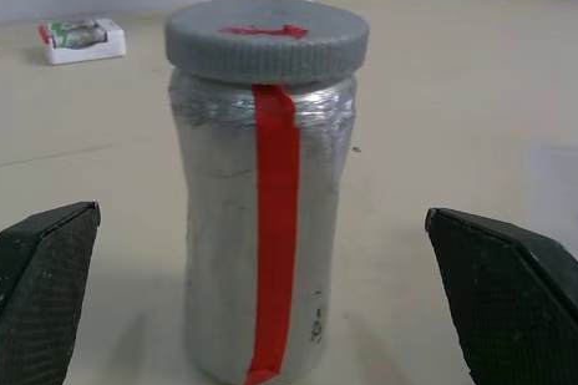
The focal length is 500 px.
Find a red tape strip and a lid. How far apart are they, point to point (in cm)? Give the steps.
Red tape strip: at (277, 132), depth: about 9.4 cm
Lid: at (244, 40), depth: about 8.9 cm
Difference across the image: about 1.7 cm
Depth difference = 9.4 - 8.9 = 0.5 cm
Total distance = sqrt(difference across the image^2 + depth difference^2) = sqrt(1.7^2 + 0.5^2) = 1.8 cm
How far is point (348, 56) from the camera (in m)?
0.095
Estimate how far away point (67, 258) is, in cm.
8.5
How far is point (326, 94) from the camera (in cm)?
9.6
